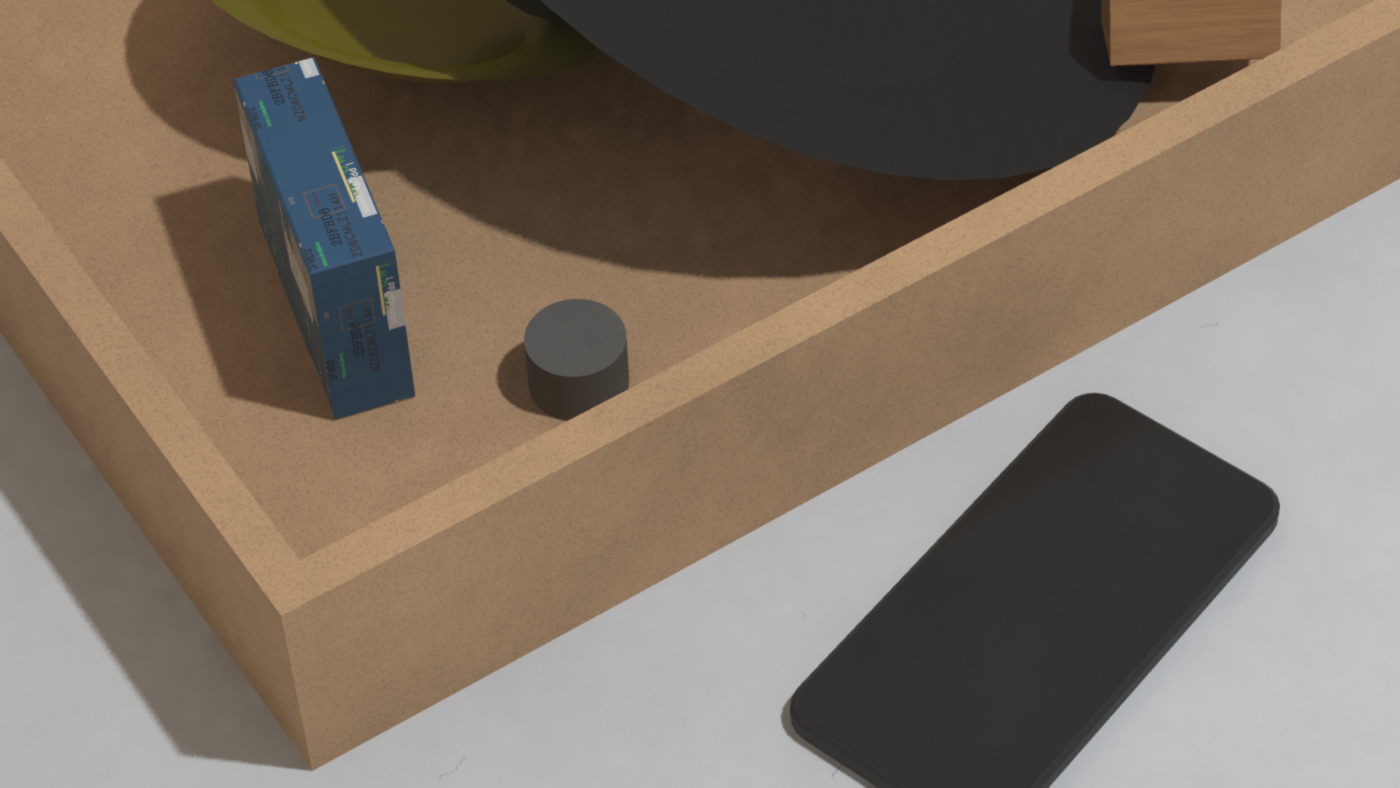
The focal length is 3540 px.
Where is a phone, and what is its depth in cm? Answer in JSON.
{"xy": [1037, 607], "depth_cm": 102.7}
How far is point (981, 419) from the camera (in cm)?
108.3
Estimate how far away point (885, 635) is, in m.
1.022
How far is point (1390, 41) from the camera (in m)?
1.083
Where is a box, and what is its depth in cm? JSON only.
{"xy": [325, 238], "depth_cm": 104.1}
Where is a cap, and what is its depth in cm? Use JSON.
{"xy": [575, 357], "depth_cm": 107.1}
